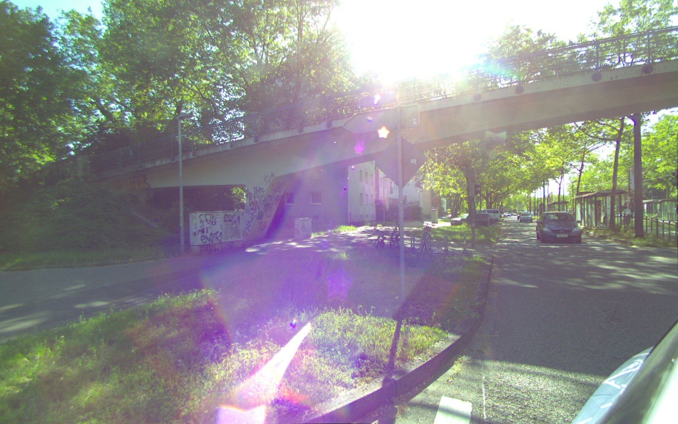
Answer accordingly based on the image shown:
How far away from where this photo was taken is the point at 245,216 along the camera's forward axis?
1657 cm

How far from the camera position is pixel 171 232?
49.5 ft

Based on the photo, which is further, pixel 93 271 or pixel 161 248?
pixel 161 248

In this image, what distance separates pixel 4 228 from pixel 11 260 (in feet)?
21.1

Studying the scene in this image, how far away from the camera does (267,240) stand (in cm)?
1682

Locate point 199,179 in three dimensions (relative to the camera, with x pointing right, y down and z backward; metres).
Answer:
(-6.77, -1.38, -17.54)

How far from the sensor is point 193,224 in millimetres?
11815

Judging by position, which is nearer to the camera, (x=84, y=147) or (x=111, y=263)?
(x=111, y=263)

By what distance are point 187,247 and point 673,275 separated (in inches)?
543

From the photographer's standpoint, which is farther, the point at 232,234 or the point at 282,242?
the point at 282,242

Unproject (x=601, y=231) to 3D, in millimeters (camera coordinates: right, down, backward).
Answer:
(16623, 1398, -21813)

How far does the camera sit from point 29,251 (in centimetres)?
1147

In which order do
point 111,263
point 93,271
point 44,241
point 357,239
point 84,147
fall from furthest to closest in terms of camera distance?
point 84,147, point 357,239, point 44,241, point 111,263, point 93,271

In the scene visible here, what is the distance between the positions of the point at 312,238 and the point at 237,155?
545cm

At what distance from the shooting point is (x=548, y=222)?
59.9 ft

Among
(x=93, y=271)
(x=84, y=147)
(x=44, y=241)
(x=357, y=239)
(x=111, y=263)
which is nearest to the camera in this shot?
(x=93, y=271)

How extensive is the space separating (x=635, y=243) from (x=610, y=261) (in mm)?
7211

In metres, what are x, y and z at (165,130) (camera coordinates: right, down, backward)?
(-11.53, -5.10, -23.88)

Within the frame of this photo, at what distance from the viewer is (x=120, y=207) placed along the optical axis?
16.2m

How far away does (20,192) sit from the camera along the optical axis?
17264 millimetres

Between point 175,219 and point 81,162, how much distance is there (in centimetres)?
569

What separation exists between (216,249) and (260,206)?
4.16m

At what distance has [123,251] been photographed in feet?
35.9
